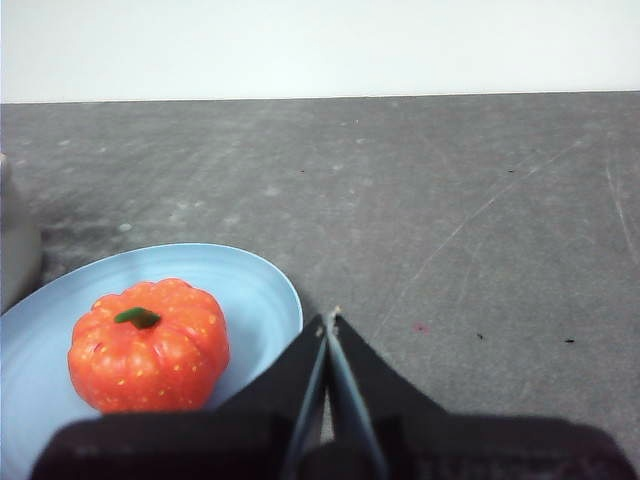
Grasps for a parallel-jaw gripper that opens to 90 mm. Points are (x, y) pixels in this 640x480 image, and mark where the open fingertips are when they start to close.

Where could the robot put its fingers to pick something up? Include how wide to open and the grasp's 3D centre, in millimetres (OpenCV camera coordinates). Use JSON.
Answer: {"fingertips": [[66, 394], [235, 320]], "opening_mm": 90, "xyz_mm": [-92, 63, 244]}

